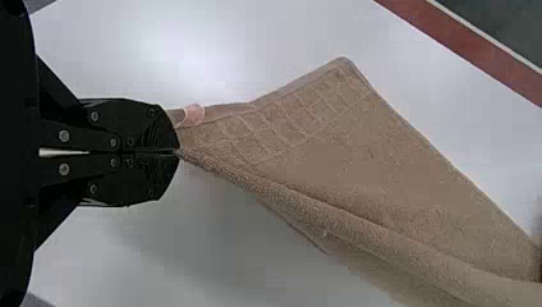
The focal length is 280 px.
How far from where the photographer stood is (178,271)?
0.220 metres

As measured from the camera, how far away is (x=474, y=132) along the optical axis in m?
0.416

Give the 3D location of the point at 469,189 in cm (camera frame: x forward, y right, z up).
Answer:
(35.4, 25.6, -4.9)

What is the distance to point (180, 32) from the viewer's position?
33.1 cm

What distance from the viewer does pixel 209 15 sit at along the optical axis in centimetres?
35.7

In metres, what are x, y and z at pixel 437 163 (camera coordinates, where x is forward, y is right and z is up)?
(0.359, 0.217, -0.014)

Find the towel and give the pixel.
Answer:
(345,147)

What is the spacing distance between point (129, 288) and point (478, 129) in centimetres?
49.6

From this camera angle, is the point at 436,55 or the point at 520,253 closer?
the point at 520,253

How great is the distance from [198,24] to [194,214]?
0.780ft

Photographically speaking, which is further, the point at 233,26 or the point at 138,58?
the point at 233,26

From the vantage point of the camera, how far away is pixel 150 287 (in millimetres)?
211

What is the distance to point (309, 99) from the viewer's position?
34.1cm

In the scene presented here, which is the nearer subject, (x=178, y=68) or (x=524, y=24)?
(x=178, y=68)

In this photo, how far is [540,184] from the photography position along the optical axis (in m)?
0.406

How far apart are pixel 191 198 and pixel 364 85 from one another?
0.281 m

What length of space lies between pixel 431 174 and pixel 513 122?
0.816ft

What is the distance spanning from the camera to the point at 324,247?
0.877 feet
